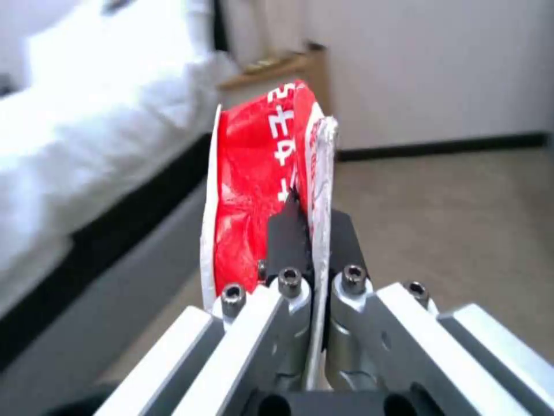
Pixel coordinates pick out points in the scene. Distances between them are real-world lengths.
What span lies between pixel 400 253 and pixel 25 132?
1.028 m

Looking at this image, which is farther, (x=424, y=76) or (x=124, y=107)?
(x=424, y=76)

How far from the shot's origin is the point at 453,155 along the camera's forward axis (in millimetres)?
1218

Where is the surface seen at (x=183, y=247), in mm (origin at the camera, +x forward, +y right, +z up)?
(1021, -343, -101)

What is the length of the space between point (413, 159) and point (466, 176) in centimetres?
24.3

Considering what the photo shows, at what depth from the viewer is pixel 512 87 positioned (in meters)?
1.065

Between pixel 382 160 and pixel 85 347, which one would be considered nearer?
pixel 85 347

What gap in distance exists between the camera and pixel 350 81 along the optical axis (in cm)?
130.7

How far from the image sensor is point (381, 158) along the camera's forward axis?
4.474 ft

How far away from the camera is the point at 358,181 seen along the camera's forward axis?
1.269 metres

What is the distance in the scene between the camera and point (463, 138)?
3.912 feet

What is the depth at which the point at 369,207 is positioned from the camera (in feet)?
3.628

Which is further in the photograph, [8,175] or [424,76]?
[424,76]

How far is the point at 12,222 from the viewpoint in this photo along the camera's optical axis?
59.2 cm

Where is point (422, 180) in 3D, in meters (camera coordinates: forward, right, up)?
(1.143, 0.591, 0.090)

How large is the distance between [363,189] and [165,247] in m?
0.810

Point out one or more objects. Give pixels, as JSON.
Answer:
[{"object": "wrapper", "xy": [254, 185]}]

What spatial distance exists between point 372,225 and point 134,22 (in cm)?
128.2
